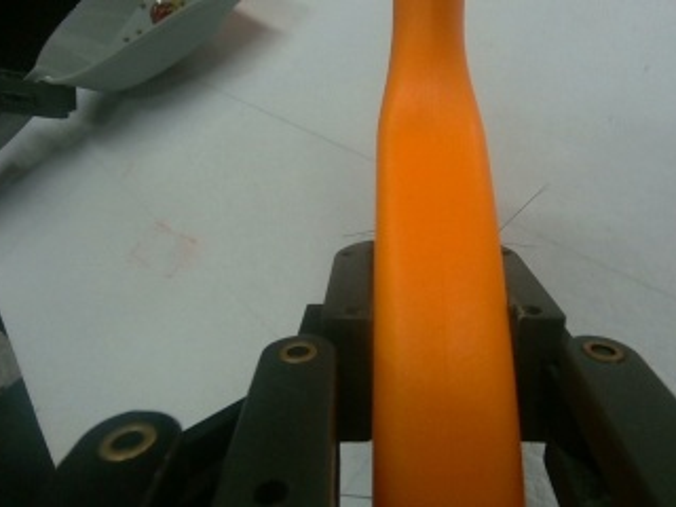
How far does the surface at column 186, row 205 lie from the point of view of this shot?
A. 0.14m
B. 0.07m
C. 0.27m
C

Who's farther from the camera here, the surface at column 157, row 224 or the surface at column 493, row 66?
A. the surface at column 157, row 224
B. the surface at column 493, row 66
A

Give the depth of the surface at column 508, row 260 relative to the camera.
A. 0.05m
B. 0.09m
B

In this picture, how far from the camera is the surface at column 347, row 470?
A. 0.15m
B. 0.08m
A

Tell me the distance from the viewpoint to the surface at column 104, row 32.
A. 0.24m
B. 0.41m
B

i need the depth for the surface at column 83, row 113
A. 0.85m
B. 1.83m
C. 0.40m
C

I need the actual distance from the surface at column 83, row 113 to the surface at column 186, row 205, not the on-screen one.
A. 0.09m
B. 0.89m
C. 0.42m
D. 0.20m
D

